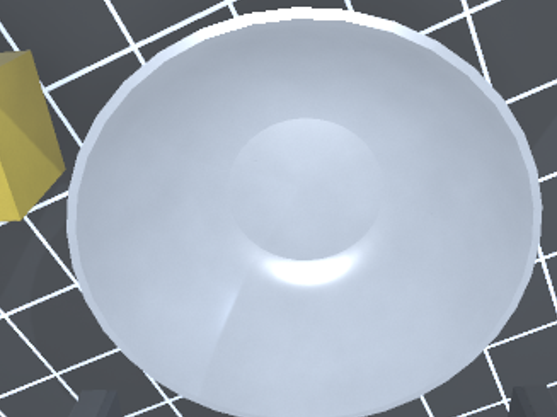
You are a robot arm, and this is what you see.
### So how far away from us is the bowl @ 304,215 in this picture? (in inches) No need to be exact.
10 in

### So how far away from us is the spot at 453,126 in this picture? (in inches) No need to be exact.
9 in

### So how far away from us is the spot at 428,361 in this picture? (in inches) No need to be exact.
9 in

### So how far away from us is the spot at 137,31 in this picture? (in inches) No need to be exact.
9 in

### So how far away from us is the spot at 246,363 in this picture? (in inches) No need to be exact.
10 in

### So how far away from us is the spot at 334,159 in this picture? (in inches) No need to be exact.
10 in

